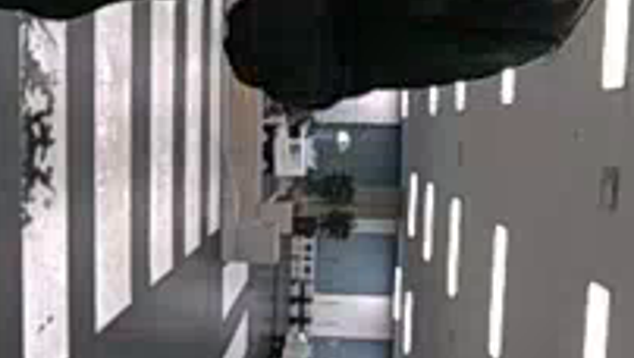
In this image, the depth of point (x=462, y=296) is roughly 812.7cm.
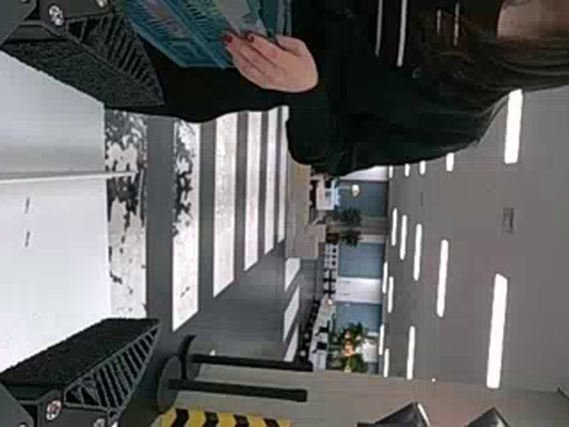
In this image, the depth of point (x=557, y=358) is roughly 276.1cm.
